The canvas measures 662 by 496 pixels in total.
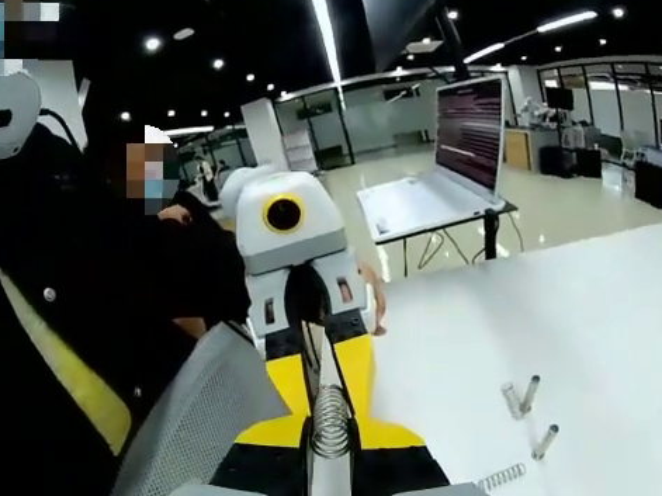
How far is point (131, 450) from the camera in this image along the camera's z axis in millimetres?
164

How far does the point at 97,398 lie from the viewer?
13.9cm

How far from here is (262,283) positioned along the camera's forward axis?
0.686 ft

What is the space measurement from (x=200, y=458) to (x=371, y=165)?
18.153ft

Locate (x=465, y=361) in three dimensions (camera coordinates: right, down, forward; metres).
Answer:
(0.195, 0.157, 0.372)

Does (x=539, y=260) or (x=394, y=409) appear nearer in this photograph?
(x=394, y=409)

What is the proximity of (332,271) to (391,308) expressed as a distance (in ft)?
1.201

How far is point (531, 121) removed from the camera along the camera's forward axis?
400.5cm

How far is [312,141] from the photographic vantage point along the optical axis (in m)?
5.878

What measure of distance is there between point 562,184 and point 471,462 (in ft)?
15.007

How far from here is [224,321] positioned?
1.102 ft

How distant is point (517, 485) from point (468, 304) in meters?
0.338

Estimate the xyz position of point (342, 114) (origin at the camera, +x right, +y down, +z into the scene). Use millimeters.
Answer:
(233, -2718, 5618)

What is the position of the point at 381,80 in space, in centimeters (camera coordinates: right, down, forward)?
(100.9, -340.4, 528.5)

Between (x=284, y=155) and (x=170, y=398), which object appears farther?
(x=284, y=155)

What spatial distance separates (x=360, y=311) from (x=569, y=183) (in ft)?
15.927

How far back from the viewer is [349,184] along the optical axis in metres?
4.723

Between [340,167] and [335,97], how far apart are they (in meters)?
1.516

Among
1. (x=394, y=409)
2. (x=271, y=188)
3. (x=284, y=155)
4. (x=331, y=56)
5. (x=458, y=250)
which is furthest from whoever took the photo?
(x=284, y=155)

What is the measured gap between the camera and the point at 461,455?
0.245 metres

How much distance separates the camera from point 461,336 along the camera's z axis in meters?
0.422

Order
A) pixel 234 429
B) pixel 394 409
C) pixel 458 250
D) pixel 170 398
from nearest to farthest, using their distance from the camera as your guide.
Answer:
pixel 170 398, pixel 234 429, pixel 394 409, pixel 458 250

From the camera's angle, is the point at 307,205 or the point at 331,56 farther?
the point at 331,56
